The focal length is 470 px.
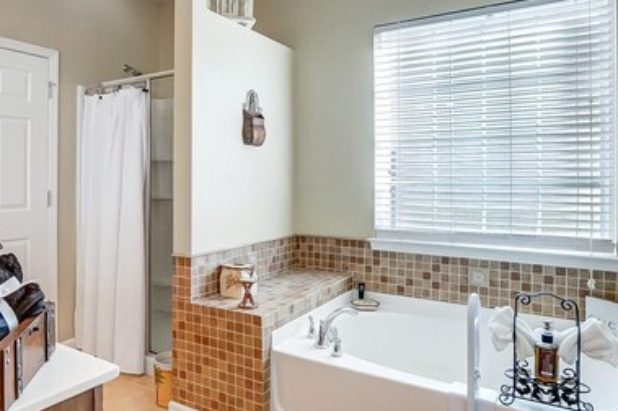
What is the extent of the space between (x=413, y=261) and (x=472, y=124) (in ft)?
2.87

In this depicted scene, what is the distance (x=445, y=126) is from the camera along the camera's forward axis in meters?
2.94

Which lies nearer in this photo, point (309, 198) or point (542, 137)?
point (542, 137)

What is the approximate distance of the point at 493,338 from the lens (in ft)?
6.82

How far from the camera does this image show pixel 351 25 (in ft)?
10.3

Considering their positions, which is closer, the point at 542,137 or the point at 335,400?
the point at 335,400

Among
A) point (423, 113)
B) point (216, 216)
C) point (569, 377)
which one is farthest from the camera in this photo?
point (423, 113)

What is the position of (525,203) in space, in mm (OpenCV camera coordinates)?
(1141, -24, 2804)

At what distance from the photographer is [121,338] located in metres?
2.92

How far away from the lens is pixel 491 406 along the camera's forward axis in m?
1.93

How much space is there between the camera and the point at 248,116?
9.07 ft

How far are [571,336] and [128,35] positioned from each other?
3341mm

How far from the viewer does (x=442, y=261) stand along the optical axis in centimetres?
297

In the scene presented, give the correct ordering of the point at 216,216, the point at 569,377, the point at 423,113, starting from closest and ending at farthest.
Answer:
the point at 569,377, the point at 216,216, the point at 423,113

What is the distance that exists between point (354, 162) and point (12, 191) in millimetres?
2200

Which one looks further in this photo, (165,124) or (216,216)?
(165,124)

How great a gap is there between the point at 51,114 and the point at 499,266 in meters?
2.91

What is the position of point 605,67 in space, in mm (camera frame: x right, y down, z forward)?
(1450, -701, 2621)

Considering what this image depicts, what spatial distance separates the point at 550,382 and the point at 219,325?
1369 mm

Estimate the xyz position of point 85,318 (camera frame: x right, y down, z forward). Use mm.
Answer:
(-1524, 773, 3024)

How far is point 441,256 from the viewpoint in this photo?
117 inches

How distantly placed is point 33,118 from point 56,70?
1.24 ft

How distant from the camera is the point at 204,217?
2.45m
